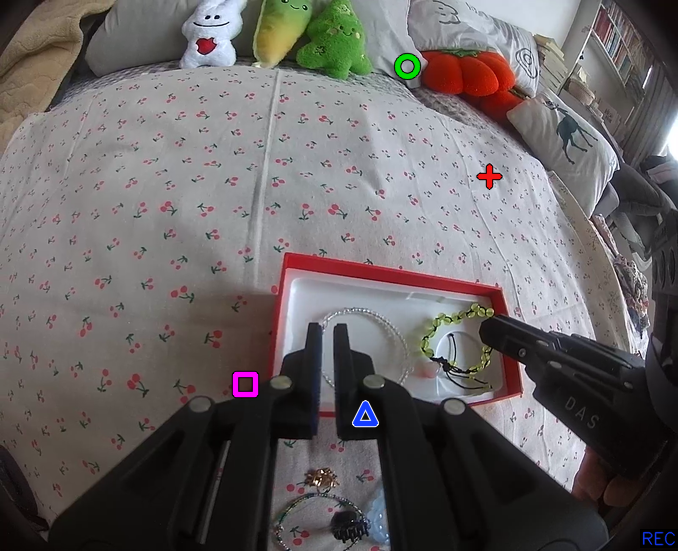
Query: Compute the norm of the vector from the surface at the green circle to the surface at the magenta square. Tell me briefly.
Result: Around 77cm, point to point.
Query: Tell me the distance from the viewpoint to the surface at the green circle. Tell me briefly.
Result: The depth is 52cm.
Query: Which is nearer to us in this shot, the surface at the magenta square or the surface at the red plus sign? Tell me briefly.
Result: the surface at the magenta square
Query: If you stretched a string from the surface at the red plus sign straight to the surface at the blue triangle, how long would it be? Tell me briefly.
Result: Roughly 44cm in a straight line.
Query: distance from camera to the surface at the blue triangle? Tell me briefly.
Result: Maybe 7cm.
